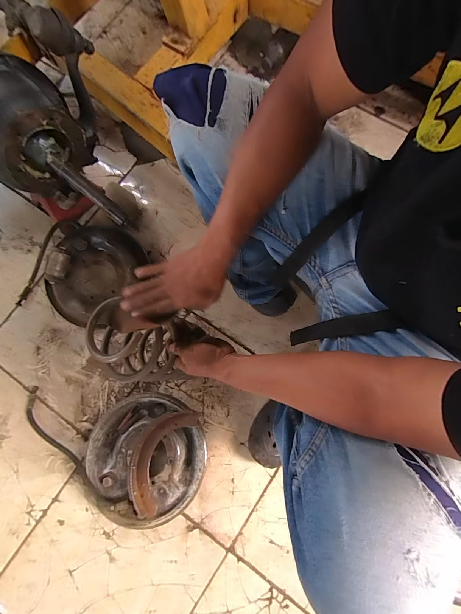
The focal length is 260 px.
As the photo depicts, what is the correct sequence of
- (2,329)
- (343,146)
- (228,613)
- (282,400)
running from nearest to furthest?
(282,400), (343,146), (228,613), (2,329)

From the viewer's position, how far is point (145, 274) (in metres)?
0.409

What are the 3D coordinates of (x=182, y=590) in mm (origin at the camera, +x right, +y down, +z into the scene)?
(-106, 636, 581)

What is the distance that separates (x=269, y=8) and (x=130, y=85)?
451 mm

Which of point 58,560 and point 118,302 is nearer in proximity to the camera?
point 118,302

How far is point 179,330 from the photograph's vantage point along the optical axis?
0.466 metres

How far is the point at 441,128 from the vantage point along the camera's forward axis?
0.192 m

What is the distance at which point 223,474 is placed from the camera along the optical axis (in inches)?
24.63

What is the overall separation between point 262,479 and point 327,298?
0.494 m

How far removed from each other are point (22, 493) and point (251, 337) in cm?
66.1

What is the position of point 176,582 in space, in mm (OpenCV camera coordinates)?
(-122, 622, 584)

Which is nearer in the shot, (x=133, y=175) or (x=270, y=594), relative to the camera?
(x=270, y=594)

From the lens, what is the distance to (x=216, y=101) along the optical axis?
0.324 metres

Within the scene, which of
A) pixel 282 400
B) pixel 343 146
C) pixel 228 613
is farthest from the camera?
pixel 228 613

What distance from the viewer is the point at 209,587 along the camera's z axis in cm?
58.2

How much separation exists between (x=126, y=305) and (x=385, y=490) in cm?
37.8

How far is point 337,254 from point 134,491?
0.611m

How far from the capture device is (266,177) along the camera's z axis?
31.1 cm

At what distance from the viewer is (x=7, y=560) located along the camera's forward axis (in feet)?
1.927

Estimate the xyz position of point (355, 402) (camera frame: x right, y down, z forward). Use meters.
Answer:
(0.126, 0.096, 0.261)

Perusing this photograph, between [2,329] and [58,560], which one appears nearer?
[58,560]

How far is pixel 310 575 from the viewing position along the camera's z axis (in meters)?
0.226

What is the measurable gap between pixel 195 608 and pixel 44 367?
661 millimetres
